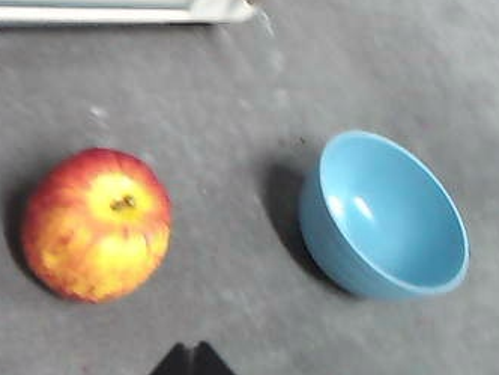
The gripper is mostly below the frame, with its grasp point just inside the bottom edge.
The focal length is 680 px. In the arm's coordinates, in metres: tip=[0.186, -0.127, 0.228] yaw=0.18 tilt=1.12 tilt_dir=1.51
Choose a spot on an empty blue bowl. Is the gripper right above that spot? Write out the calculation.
Empty blue bowl: pixel (385, 214)
Where the gripper would land: below the picture
Gap right in the picture ~ 0.247 m
Gap up in the picture ~ 0.259 m
Picture right, in the arm's axes = (cos(yaw), sin(yaw)) = (cos(0.18), sin(0.18)) = (0.984, 0.179)
Picture up, in the arm's axes = (-sin(yaw), cos(yaw)) = (-0.179, 0.984)
Move = gap right * picture right + gap up * picture up = 0.247 * (0.984, 0.179) + 0.259 * (-0.179, 0.984) = (0.197, 0.299) m
New position = tip + move = (0.186, -0.127) + (0.197, 0.299) = (0.383, 0.172) m
Distance to move = sqrt(0.197**2 + 0.299**2) = 0.358 m
Lined up (within 0.02 m)? 0.358 >= 0.02, so no
